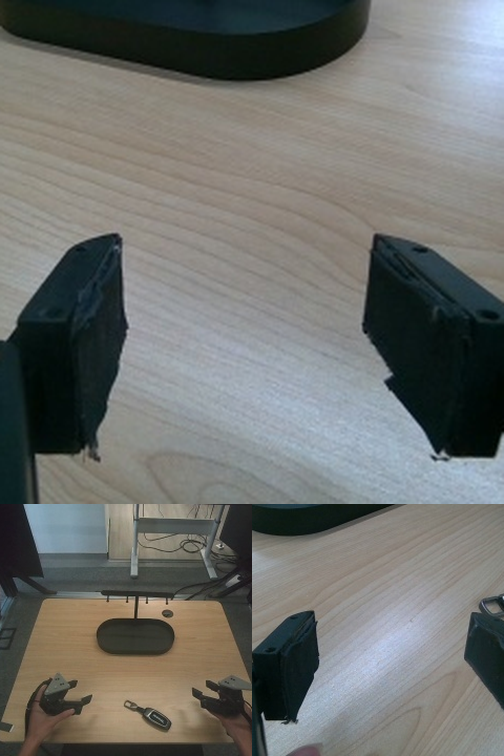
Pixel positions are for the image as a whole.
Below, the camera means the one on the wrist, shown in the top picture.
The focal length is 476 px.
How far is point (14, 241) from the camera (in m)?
0.222
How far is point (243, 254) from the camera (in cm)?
20.3
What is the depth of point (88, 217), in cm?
22.6
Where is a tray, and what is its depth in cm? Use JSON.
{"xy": [179, 38], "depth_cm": 27.3}
